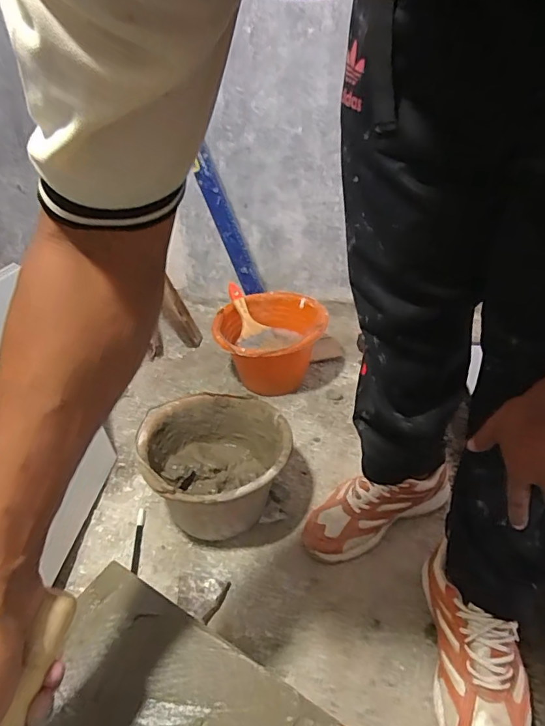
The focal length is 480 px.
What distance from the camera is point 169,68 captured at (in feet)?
0.770

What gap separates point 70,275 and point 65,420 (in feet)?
0.314

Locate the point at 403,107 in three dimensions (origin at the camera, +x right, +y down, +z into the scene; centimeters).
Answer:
(13.2, -25.9, 48.4)

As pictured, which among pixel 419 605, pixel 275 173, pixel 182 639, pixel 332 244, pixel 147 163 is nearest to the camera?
pixel 147 163

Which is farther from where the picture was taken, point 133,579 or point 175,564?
point 175,564

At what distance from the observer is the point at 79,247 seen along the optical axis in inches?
12.39

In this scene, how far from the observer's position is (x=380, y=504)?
771mm

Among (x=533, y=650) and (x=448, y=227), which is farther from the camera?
(x=533, y=650)

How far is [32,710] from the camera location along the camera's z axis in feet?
1.039

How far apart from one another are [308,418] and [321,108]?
765 mm

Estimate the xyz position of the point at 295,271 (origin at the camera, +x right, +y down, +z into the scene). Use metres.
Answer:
(0.070, -0.278, 1.449)

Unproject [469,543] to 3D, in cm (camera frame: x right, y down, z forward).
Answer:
(24.9, 22.9, 60.5)

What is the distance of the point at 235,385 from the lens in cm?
115.7

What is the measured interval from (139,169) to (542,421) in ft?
1.449

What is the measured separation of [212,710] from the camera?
424 mm

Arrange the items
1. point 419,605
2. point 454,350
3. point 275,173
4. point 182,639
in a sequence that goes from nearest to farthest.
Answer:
1. point 182,639
2. point 454,350
3. point 419,605
4. point 275,173

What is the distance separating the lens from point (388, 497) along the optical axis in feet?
2.524

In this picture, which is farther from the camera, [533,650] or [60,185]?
[533,650]

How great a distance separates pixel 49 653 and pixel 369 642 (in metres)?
0.497

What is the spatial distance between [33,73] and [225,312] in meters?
0.896

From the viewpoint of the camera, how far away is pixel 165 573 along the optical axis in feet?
2.490

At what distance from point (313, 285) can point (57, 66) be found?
4.225 ft

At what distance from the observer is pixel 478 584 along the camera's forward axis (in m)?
0.597
